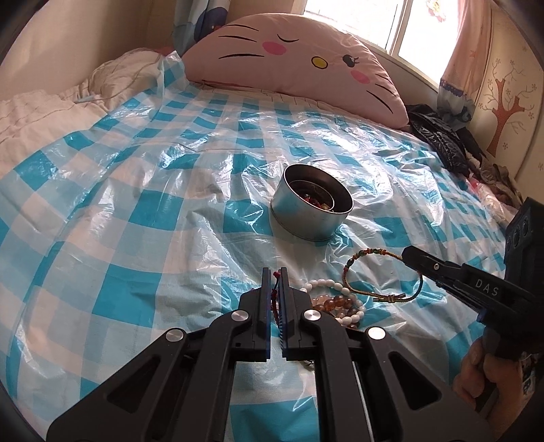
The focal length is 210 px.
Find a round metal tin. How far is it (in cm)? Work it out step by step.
Position in the image: (311, 217)
Opposite edges: (278, 182), (341, 224)
Apparent span = √((341 − 278)² + (224 − 182)²) = 76 px
Physical span ≈ 8.9 cm
Distance from the camera = focal length × physical span ÷ apparent span = 210 × 8.9 ÷ 76 = 24.6 cm
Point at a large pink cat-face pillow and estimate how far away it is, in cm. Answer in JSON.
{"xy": [292, 57], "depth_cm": 65.9}
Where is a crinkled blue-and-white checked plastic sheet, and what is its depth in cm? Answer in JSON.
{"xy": [153, 211], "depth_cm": 21.6}
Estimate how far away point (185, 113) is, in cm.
46.8
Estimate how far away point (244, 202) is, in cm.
25.7
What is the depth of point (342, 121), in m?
0.695
